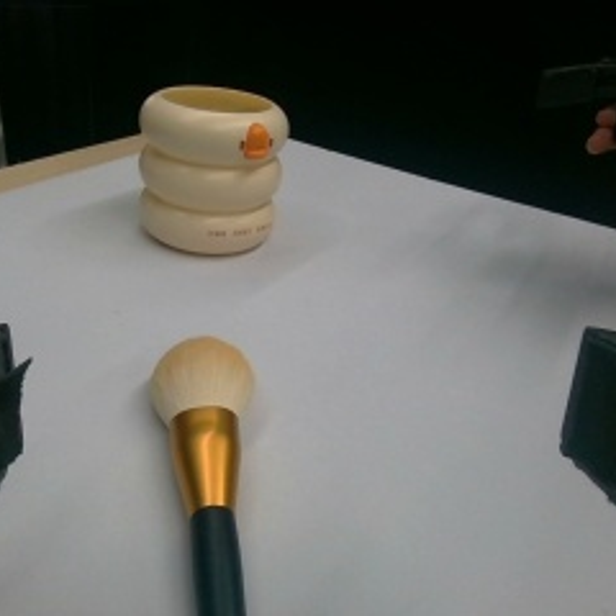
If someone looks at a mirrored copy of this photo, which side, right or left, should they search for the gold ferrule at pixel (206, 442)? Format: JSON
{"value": "right"}

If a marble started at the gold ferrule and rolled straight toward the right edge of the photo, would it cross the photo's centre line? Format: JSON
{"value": "yes"}

